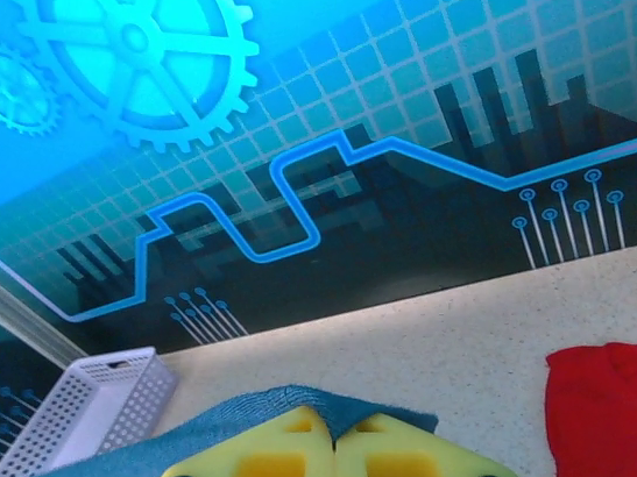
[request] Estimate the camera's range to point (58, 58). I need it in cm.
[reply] about 56.3 centimeters
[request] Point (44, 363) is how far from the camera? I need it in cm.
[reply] about 94.5 centimeters
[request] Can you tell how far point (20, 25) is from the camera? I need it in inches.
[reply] about 21.4 inches
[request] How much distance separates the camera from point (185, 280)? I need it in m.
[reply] about 0.777 meters
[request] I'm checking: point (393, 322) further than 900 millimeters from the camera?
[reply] no
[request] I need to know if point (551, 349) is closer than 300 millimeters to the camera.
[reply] no
